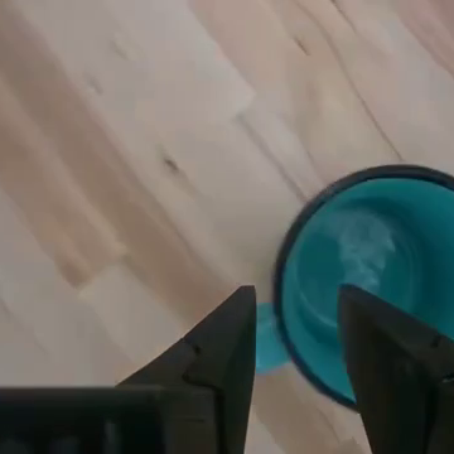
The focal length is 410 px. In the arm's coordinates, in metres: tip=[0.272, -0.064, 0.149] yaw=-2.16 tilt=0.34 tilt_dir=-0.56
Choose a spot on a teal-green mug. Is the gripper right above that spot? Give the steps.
Teal-green mug: at (394, 290)
Spot straight below the gripper: (275, 251)
Error right in the picture ≈ 0.078 m
Error up in the picture ≈ -0.025 m
Picture right, in the arm's axes = (cos(yaw), sin(yaw)) = (cos(-2.16), sin(-2.16)) = (-0.556, -0.831)
Picture up, in the arm's axes = (-sin(yaw), cos(yaw)) = (0.831, -0.556)
Move = error right × picture right + error up × picture up = 0.078 × (-0.556, -0.831) + (-0.025) × (0.831, -0.556) = (-0.064, -0.051) m
Goal = tip + move = (0.272, -0.064) + (-0.064, -0.051) = (0.208, -0.115) m
Distance to move = √((-0.064)² + (-0.051)²) = 0.082 m
Lined up (within 0.02 m)? 0.082 ≥ 0.02, so no
